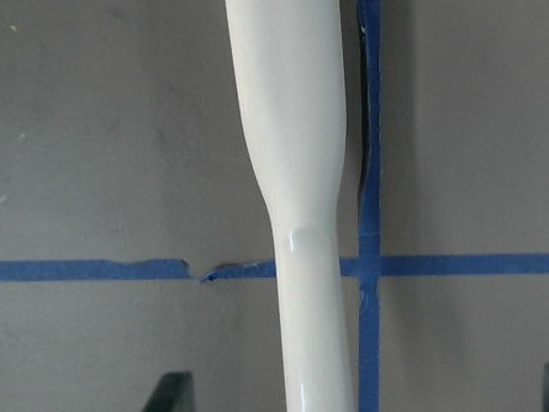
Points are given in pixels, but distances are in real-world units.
**Question:** Any idea how far the point at (58, 107) is from the point at (220, 243)? Tell me briefly.
**Answer:** Close to 3.6 inches.

**Question:** distance camera the point at (172, 260)
Tell me briefly.
**Answer:** 10.6 inches.

**Question:** depth from camera for the point at (507, 259)
Tell me briefly.
**Answer:** It's 10.1 inches away.

**Question:** If you measured from the camera, would the point at (75, 95) or the point at (334, 391) be closer? Tell me briefly.
**Answer:** That would be the point at (334, 391).

**Question:** distance between the point at (542, 63) and the point at (172, 260)? Tell me briefly.
**Answer:** The distance is about 7.4 inches.

**Question:** Can you measure the point at (507, 259) to the point at (75, 95)? Tell me briefly.
**Answer:** I get 8.2 inches.

**Question:** What depth does the camera see the point at (542, 63) at? Tell me briefly.
**Answer:** Roughly 9.3 inches.

**Question:** How far away does the point at (58, 107) sit from the point where this was shot? Tell me briefly.
**Answer:** The point at (58, 107) sits about 10.1 inches away.

